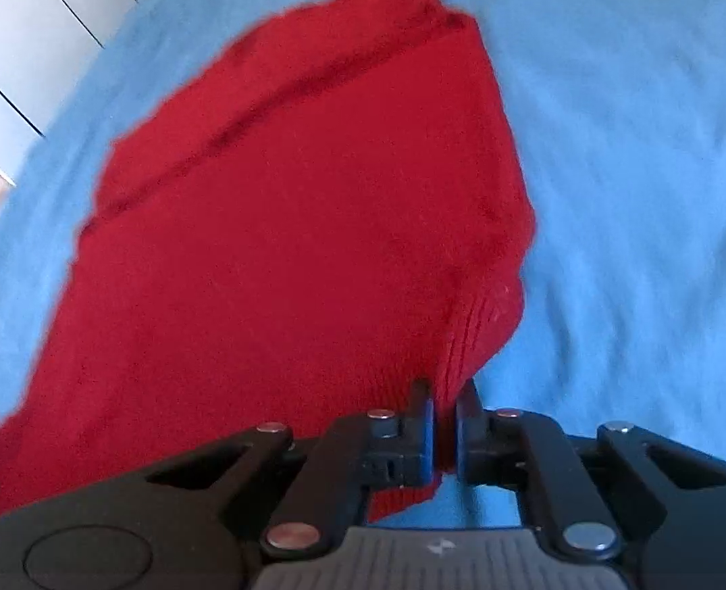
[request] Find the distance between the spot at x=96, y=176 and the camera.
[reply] Approx. 58.4 centimeters
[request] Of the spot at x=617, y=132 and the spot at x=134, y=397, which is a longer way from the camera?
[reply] The spot at x=134, y=397
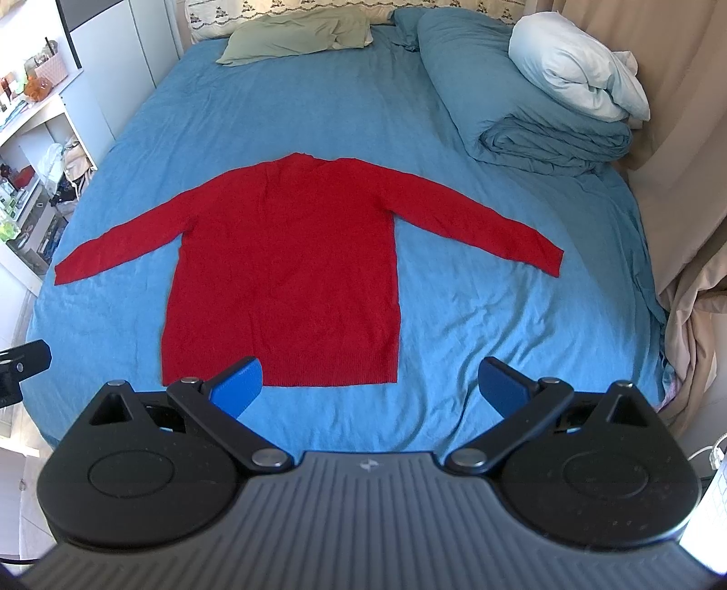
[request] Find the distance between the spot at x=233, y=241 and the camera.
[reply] Approx. 69.3 centimeters
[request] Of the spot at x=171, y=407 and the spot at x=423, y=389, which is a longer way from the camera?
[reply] The spot at x=423, y=389
